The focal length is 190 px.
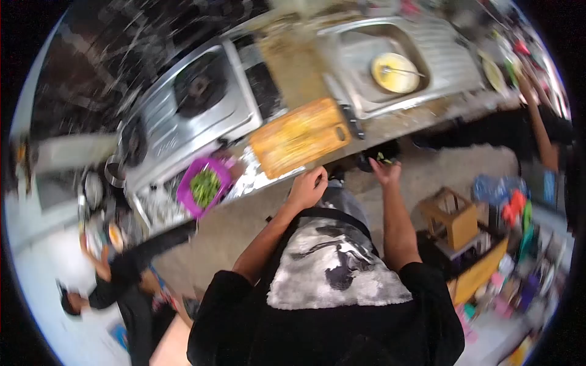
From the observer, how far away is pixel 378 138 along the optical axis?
0.565 metres

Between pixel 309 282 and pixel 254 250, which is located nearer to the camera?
pixel 309 282

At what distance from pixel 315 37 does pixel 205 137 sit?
53.5 cm

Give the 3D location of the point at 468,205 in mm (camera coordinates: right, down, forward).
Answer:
(1424, 127, 1022)

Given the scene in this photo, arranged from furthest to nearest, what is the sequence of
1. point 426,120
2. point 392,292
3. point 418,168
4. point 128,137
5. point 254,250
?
point 418,168, point 128,137, point 426,120, point 254,250, point 392,292

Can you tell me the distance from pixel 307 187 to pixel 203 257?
201.8 centimetres

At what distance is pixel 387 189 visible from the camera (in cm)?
53.2

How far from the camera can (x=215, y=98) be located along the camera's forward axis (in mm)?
506

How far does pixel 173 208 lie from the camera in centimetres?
75.5

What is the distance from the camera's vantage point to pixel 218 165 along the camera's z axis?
66.7 centimetres

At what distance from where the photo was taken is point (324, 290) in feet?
0.740

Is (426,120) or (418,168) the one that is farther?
(418,168)

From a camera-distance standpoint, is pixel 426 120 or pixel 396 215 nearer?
pixel 396 215

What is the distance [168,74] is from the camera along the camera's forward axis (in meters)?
0.503

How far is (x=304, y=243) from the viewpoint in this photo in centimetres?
35.1

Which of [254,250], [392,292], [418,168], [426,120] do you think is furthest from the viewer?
[418,168]

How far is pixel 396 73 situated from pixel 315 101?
1.329 ft

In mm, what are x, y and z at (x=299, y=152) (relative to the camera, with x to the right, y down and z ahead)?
(19, -122, 608)

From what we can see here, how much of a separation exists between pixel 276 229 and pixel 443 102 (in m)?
0.776

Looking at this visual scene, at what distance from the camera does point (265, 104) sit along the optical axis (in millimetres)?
600

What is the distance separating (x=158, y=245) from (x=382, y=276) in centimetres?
267.5

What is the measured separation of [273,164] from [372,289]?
0.502 metres

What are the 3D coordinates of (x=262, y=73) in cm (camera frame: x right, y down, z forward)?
(-11.4, -42.4, 58.3)
